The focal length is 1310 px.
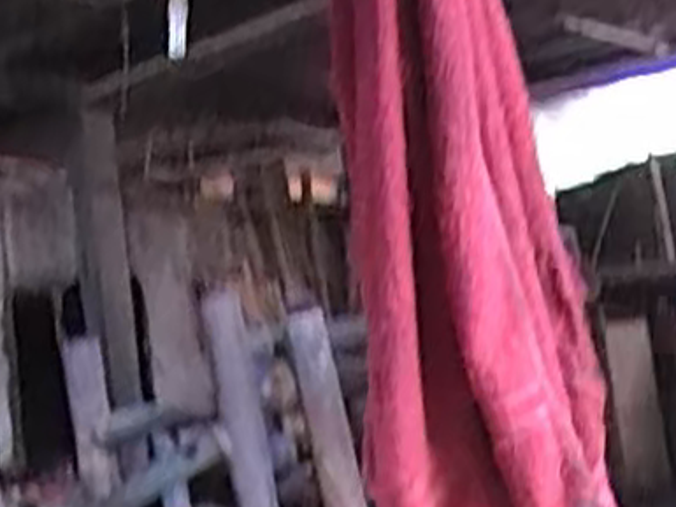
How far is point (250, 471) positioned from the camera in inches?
103.74

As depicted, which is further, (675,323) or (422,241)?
(675,323)

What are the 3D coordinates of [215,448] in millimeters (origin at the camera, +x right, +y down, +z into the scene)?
(-246, 391, 2630)

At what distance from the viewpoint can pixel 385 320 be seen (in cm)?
84.1

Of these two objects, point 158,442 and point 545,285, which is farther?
point 158,442

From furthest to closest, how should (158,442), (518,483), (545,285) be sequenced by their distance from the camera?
(158,442) > (545,285) > (518,483)

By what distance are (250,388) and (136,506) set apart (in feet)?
1.27

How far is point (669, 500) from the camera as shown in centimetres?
284.3

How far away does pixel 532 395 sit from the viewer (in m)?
0.84

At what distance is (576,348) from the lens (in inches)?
34.82

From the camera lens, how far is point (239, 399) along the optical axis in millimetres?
2657

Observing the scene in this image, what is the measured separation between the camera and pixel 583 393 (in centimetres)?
89.5

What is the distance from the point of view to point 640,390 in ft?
9.49

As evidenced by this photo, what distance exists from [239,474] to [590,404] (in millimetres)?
1792

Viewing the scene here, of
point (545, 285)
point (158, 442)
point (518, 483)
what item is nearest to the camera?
point (518, 483)

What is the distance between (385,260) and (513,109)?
13.3cm

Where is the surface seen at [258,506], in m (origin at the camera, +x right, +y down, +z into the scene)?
(-0.158, 0.504, 2.623)

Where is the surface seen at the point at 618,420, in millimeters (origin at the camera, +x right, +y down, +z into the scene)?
(610, 362, 2902)

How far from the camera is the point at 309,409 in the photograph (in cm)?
267.9

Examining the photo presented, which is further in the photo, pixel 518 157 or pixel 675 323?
pixel 675 323

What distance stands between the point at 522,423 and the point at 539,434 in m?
0.01

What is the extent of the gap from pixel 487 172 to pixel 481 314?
0.09 meters

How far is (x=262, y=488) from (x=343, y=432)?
0.650ft
